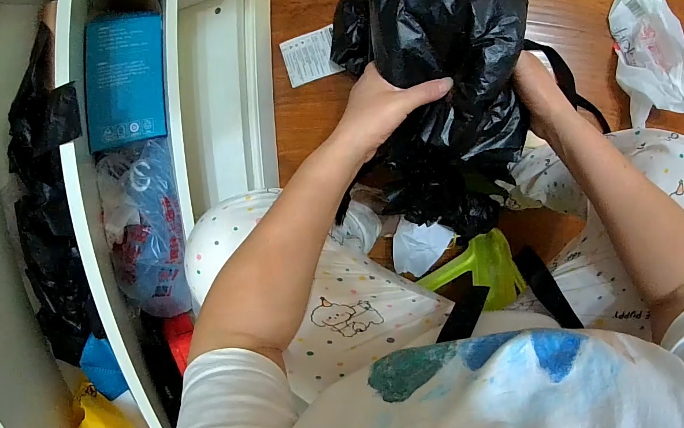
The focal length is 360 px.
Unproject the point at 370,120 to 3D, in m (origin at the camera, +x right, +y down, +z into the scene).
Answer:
(0.024, -0.080, 0.295)

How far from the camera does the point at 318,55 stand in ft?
2.210

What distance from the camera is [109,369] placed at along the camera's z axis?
39.9 centimetres

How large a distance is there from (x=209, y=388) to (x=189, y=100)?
2.061 feet

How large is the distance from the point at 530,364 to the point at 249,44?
2.255ft

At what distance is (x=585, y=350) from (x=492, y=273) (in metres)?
0.380

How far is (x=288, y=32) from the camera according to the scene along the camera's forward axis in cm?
68.6

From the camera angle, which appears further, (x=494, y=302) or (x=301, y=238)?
(x=494, y=302)

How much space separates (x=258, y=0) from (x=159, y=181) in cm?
42.0

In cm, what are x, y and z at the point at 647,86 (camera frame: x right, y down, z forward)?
(55.0, -24.8, 43.3)

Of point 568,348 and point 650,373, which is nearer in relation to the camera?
point 650,373

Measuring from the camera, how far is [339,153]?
0.297m

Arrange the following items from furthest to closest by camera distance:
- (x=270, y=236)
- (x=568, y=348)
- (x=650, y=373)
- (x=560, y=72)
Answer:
(x=560, y=72) > (x=270, y=236) > (x=568, y=348) > (x=650, y=373)

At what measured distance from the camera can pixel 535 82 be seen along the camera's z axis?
10.69 inches

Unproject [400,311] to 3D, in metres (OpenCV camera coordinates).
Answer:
(0.067, 0.110, 0.393)

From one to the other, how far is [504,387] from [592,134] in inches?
8.80

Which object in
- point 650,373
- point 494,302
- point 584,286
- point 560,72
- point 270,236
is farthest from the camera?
point 560,72

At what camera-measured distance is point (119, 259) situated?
0.481 meters

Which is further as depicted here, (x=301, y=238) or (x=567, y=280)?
(x=567, y=280)

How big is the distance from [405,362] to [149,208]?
437 millimetres

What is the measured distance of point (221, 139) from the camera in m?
0.668

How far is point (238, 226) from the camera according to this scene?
1.130ft

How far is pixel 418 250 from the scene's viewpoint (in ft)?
2.325
